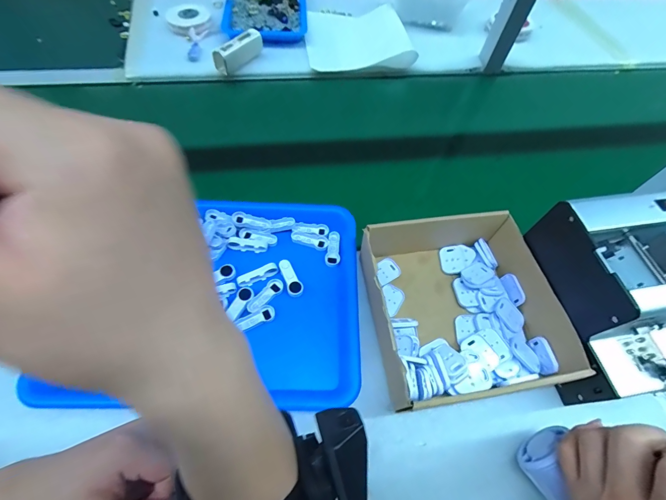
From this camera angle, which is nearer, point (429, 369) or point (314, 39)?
point (429, 369)

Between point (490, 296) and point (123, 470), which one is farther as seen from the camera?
point (490, 296)

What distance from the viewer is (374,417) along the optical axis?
0.337 metres

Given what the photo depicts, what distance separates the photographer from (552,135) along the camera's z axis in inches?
22.66

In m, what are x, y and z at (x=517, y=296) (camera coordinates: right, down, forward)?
(0.226, 0.057, 0.394)

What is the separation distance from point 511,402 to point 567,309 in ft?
0.390

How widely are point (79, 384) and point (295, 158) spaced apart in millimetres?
459

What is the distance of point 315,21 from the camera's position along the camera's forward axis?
0.679 m

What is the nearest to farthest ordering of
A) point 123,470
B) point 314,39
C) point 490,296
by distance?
point 123,470, point 490,296, point 314,39

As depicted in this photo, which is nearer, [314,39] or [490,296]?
[490,296]

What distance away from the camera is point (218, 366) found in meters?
0.128

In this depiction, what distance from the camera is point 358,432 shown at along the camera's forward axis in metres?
0.191

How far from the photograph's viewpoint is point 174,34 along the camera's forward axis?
67.8cm

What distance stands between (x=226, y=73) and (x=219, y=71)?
13 mm

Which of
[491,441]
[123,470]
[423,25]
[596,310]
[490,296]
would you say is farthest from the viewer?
[423,25]

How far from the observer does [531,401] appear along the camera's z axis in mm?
354

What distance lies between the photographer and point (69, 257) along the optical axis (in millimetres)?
84

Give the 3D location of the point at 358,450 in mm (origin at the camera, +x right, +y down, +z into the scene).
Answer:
(16, 122, 194)

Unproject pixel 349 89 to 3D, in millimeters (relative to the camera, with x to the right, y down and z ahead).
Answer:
(32, -305, 611)

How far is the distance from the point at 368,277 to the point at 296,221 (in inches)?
4.89

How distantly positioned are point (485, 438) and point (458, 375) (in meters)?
0.075

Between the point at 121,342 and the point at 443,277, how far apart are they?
15.12 inches

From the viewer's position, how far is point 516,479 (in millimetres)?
314
